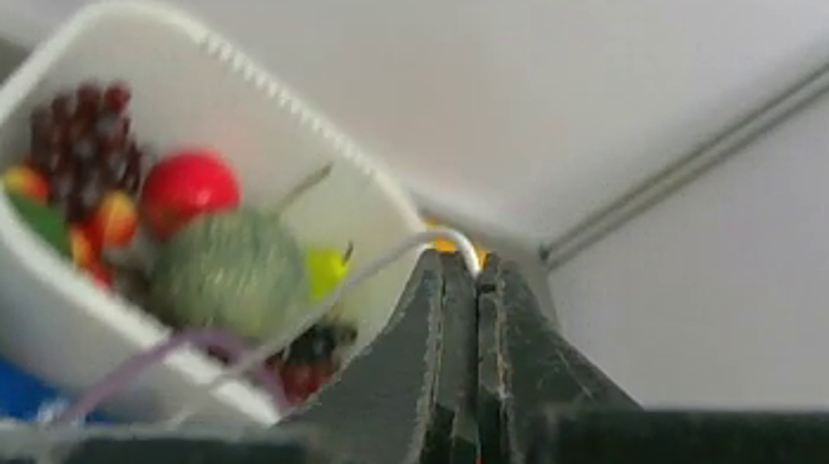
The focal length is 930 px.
Side to side, the width of the netted green melon at column 233, row 273 is about 11.1 centimeters.
